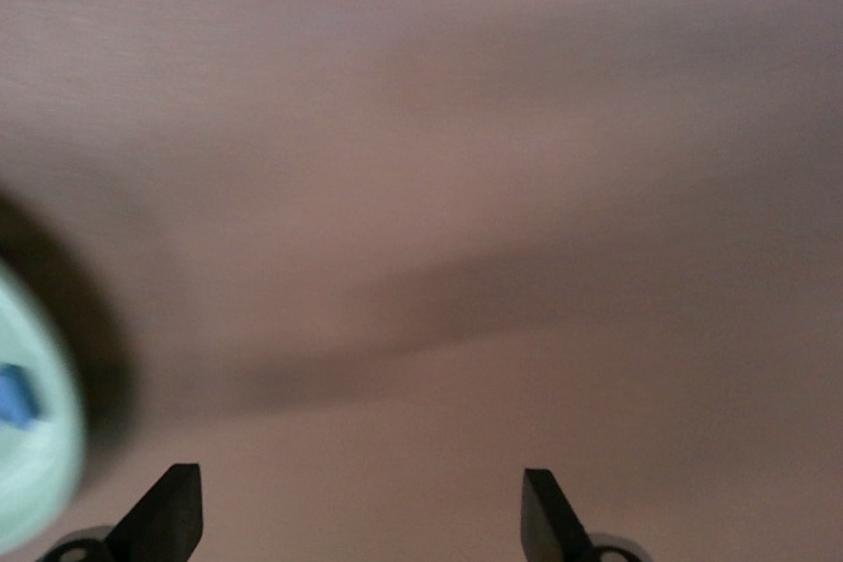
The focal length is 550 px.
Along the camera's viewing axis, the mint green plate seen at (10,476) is 25.7 cm out.
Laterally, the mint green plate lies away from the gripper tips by 17.4 cm left.
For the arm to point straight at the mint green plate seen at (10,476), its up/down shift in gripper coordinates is 3.5 cm down.
